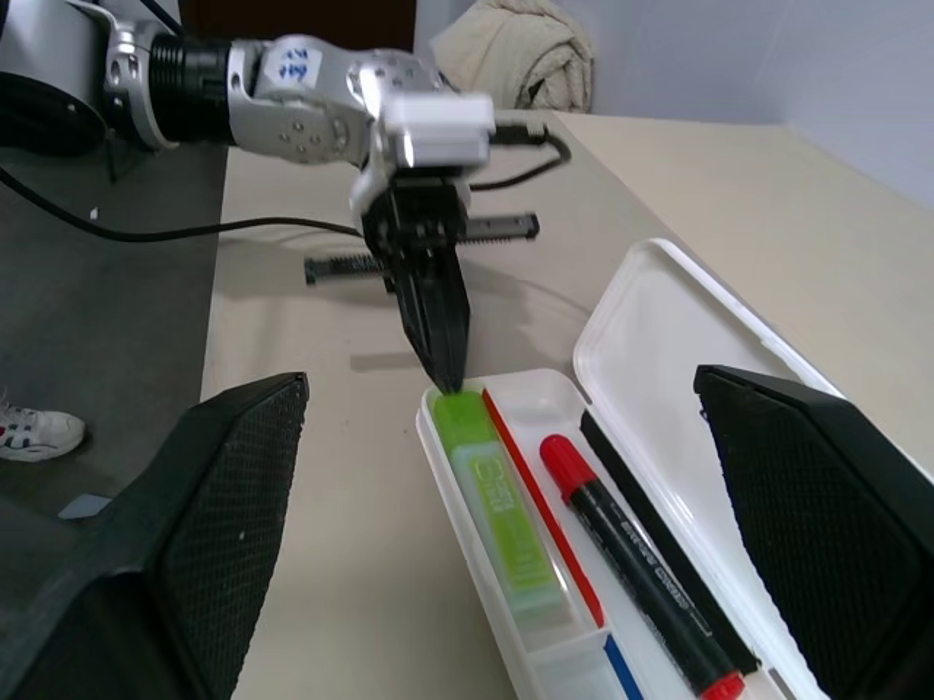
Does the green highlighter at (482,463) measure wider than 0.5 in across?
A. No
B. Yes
B.
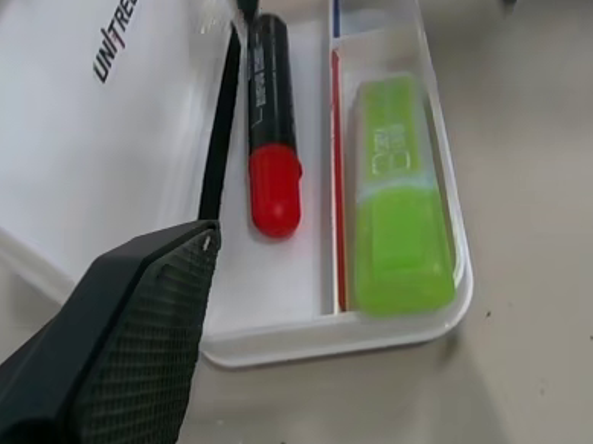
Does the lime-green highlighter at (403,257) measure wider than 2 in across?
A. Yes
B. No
B.
